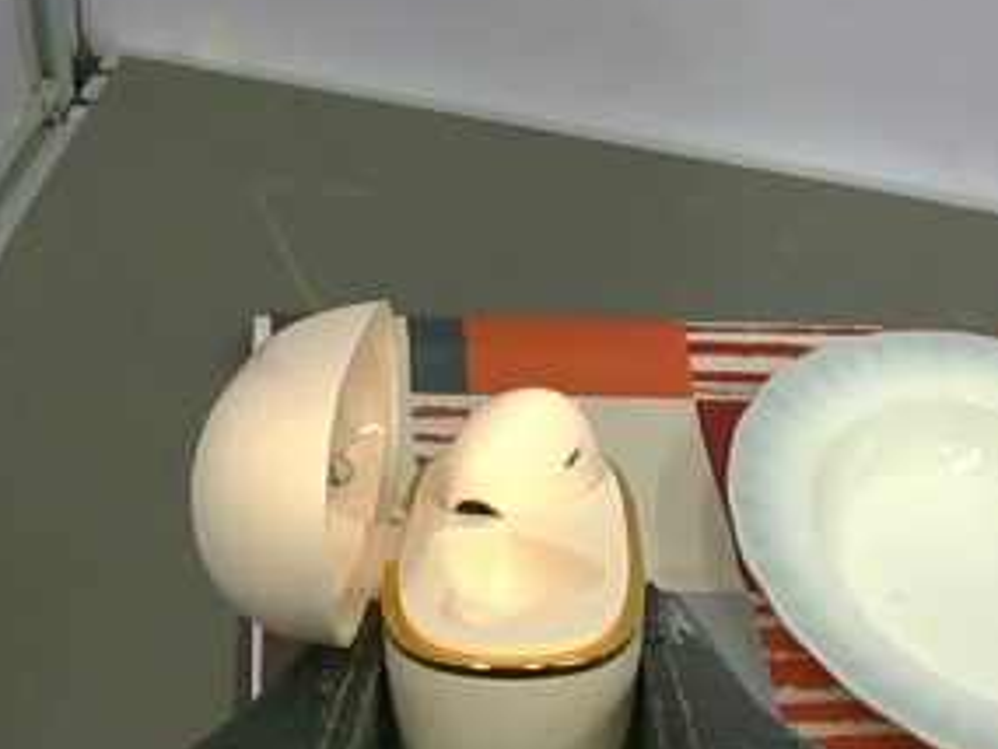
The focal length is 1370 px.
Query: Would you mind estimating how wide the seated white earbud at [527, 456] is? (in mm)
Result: Something like 16 millimetres.
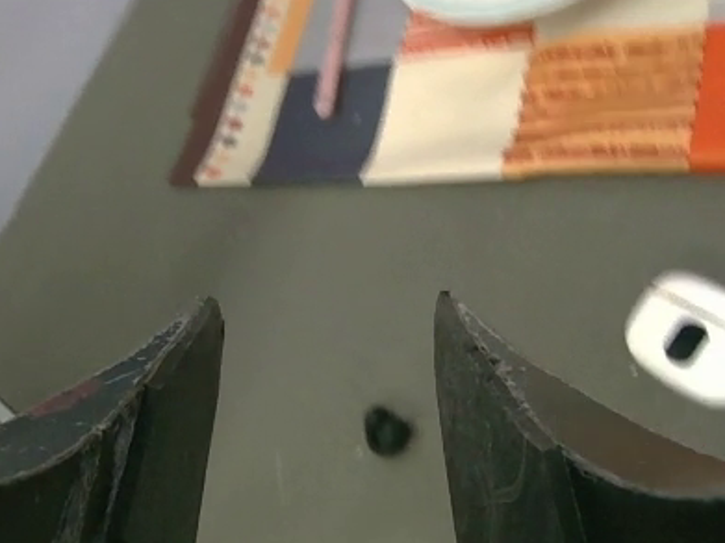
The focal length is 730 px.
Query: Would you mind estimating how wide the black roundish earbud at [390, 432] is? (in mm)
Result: Something like 25 millimetres.
